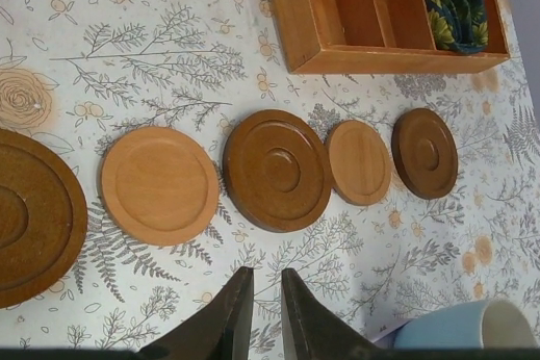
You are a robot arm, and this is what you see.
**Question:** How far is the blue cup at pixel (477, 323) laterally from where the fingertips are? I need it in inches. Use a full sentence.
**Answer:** Measured sideways from the fingers, the position of the blue cup at pixel (477, 323) is 6.6 in right.

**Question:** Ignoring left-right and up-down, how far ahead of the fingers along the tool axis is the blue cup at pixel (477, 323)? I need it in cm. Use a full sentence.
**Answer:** The approach-axis offset between the TCP and the blue cup at pixel (477, 323) is 6.6 cm.

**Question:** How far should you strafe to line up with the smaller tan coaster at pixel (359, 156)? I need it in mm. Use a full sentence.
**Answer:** Relative to the jaws, the side-to-side position of the smaller tan coaster at pixel (359, 156) is 91 mm right.

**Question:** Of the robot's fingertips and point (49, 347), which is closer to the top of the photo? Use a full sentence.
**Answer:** The robot's fingertips are nearer the top of the photo than point (49, 347).

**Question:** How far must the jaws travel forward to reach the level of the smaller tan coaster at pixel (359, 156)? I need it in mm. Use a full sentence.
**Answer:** The gripper's remaining advance to be level with the smaller tan coaster at pixel (359, 156) is 239 mm.

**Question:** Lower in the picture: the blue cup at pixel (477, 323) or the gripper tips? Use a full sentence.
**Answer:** The blue cup at pixel (477, 323) is lower in the picture.

